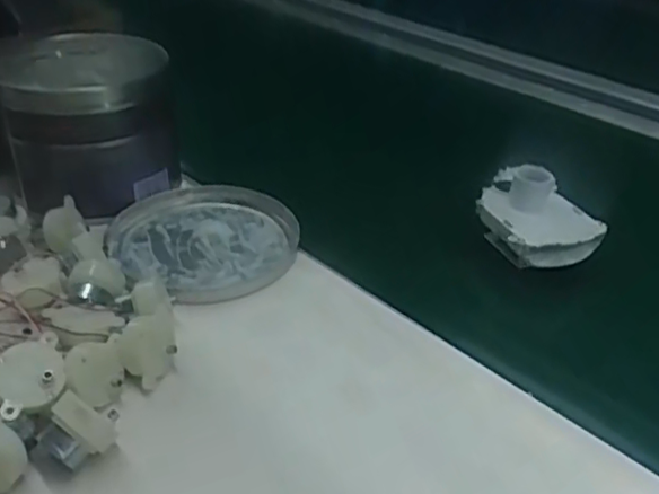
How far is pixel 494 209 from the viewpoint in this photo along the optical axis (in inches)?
19.52

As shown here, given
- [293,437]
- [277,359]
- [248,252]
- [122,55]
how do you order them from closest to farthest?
[293,437]
[277,359]
[248,252]
[122,55]

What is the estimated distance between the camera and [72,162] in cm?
51.8

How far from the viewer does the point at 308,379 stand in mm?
385

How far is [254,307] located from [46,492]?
161 mm

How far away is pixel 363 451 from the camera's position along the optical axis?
349mm

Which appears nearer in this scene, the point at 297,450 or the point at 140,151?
the point at 297,450

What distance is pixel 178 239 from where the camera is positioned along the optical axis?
1.645 ft

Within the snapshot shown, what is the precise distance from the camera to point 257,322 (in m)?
0.425

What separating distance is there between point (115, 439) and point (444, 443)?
0.159 metres

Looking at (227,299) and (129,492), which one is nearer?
(129,492)

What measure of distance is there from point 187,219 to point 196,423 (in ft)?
0.668

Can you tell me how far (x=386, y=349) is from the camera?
39.6cm

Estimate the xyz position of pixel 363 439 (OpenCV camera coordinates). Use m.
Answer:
(0.017, 0.096, 0.353)

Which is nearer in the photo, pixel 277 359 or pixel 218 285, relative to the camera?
pixel 277 359

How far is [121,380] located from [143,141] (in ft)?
0.676

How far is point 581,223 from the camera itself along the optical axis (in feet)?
1.592

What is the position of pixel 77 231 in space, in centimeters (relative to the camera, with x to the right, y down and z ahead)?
(-16.2, -1.0, 45.2)

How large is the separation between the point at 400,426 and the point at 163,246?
230 millimetres

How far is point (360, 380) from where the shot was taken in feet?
1.251

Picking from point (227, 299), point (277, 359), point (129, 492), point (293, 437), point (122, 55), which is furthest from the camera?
point (122, 55)

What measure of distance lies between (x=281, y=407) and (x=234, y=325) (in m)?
0.071

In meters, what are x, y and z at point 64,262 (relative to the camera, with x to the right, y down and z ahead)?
(-0.161, 0.009, 0.429)
